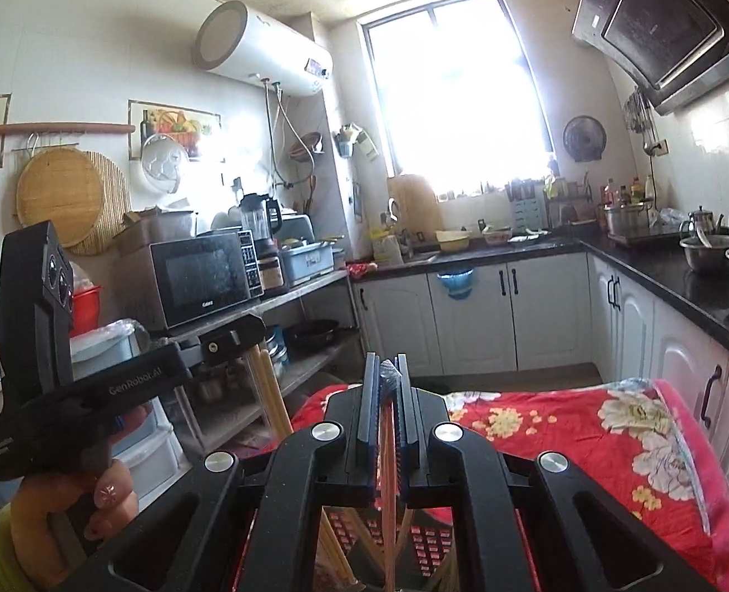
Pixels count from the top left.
**Question:** Quick check: how far is the microwave located at (202, 277) from point (309, 370)?
**Answer:** 64 cm.

**Question:** Which is farther out, the microwave located at (202, 277) or point (309, 370)?
**Answer:** Point (309, 370).

**Question:** Could you estimate how far point (479, 131) is from the camera?
**Answer:** 199 cm.

**Question:** distance from camera to point (248, 302)?
**Answer:** 126 cm.

**Question:** Estimate how far from the lens point (424, 51) is.
**Answer:** 201 cm.

**Question:** From the camera, how far is point (293, 9)?
**Answer:** 177 cm.

